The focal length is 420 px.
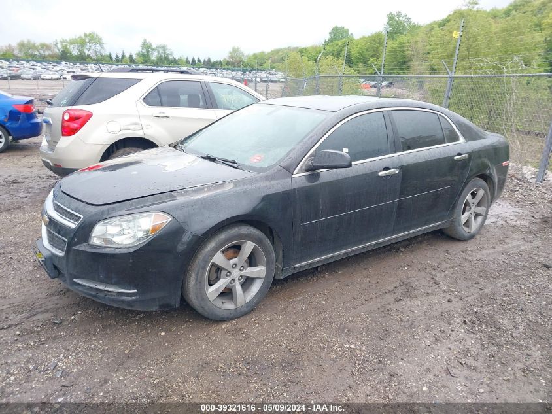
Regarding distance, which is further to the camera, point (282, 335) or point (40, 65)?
point (40, 65)

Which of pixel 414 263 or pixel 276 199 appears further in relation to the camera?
pixel 414 263

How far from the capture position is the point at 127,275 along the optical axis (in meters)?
2.78

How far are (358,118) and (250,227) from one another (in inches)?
58.9

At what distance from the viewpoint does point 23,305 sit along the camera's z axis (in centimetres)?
335

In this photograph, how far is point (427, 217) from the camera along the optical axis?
436cm

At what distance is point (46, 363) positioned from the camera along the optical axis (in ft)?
8.85

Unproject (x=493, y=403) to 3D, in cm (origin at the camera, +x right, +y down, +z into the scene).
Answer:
(130, 117, 251)

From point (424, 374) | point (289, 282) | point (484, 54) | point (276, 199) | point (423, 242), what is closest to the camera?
point (424, 374)

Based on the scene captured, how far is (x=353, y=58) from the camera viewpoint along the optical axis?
32.8 meters

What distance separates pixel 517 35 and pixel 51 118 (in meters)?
16.4

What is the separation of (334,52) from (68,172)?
3336 cm

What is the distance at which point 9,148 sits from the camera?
990cm

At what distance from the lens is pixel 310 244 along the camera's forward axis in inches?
138

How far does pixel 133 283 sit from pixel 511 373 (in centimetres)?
257

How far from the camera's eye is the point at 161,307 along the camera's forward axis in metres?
2.94

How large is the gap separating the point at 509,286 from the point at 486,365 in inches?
53.9

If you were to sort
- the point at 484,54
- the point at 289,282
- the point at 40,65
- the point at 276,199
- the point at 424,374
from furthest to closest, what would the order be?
the point at 40,65 → the point at 484,54 → the point at 289,282 → the point at 276,199 → the point at 424,374

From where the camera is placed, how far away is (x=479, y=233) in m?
5.16

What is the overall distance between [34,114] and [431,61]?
1398 cm

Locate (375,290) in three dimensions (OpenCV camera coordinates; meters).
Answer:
(0.90, 0.75, 3.78)

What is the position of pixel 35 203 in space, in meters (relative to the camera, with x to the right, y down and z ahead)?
(-3.31, -0.05, 5.78)
